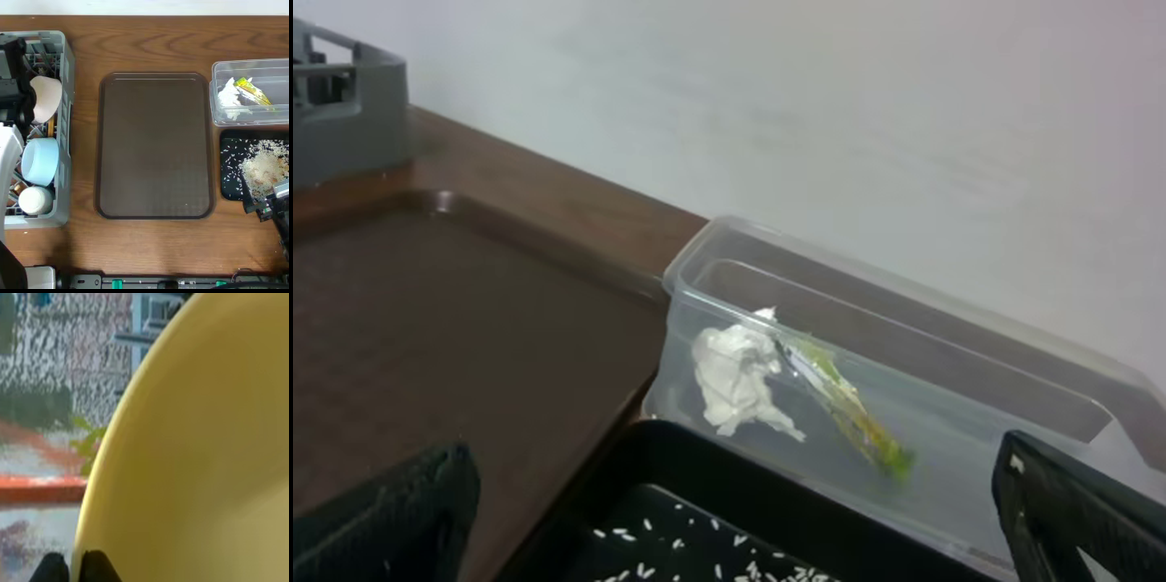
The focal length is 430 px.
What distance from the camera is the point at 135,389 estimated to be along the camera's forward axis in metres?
0.100

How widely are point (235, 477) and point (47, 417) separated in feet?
1.329

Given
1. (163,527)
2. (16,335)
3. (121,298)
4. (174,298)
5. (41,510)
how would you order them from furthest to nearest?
1. (121,298)
2. (41,510)
3. (16,335)
4. (174,298)
5. (163,527)

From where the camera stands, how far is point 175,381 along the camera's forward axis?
10.8 centimetres

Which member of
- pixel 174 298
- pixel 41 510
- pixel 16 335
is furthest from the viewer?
pixel 41 510

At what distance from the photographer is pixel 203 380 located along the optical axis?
11.2 cm

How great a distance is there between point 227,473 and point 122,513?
31 millimetres

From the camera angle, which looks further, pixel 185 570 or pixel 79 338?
pixel 79 338

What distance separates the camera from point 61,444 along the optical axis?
1.671 ft

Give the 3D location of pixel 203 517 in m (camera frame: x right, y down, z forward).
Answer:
(0.014, 0.020, 0.115)

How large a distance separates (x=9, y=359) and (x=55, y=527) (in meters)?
0.209

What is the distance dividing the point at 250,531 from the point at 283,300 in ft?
0.198

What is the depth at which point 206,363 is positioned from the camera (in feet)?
0.366

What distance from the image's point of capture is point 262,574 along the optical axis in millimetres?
120

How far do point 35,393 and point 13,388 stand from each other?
0.028m

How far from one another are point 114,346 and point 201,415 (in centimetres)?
44.4

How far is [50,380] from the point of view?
0.495 m

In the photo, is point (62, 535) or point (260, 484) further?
point (62, 535)

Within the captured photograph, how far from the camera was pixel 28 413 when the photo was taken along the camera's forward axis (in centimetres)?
48.2

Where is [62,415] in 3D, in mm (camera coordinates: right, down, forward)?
(-100, -26, 507)

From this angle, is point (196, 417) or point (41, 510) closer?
point (196, 417)

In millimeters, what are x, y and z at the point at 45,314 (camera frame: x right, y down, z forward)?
(-116, -144, 485)

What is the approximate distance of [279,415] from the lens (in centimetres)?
12.1
